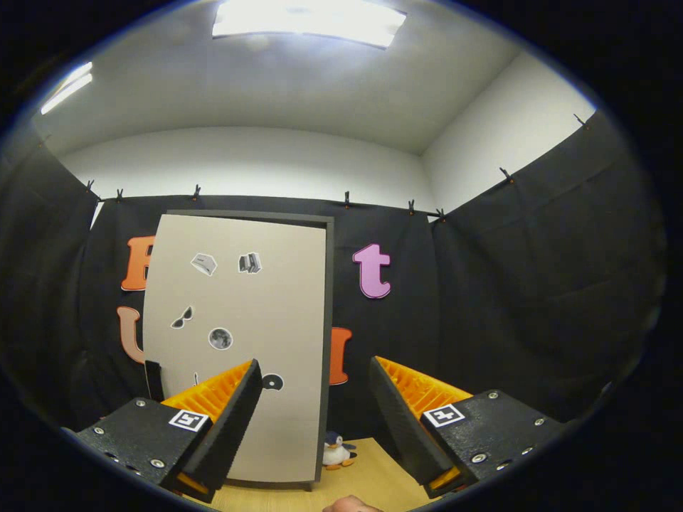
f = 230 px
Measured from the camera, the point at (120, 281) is 81 cm away.
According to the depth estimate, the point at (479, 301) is 102 cm from the camera.
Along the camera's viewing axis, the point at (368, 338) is 112 cm out.
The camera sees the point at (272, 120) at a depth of 175 cm.
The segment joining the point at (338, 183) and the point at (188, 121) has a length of 164 cm.
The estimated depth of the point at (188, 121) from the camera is 148 cm.
